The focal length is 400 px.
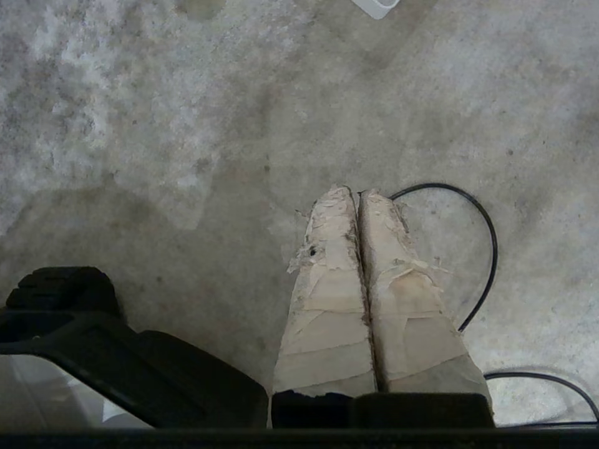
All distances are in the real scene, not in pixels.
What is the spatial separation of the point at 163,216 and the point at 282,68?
23.8cm

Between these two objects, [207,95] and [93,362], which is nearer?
[93,362]

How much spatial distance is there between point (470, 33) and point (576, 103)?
0.152 meters

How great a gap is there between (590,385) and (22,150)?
0.805 m

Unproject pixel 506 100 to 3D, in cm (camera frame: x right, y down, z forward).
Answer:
(24.6, -14.7, 46.8)

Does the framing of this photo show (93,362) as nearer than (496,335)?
Yes

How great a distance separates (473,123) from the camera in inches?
18.73

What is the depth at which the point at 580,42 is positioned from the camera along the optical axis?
0.450m

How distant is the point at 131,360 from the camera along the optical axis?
34.9 cm

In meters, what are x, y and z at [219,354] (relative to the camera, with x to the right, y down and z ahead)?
(-0.109, 0.177, 0.559)

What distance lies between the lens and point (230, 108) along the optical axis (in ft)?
1.634

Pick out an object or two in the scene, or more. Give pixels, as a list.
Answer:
- black cable (495, 249)

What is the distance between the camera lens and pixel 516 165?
0.480 metres

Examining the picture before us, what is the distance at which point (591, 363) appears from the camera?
0.515m

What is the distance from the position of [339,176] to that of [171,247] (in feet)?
0.773

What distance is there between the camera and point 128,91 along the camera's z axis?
506 mm

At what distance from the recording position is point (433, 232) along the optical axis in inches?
19.85
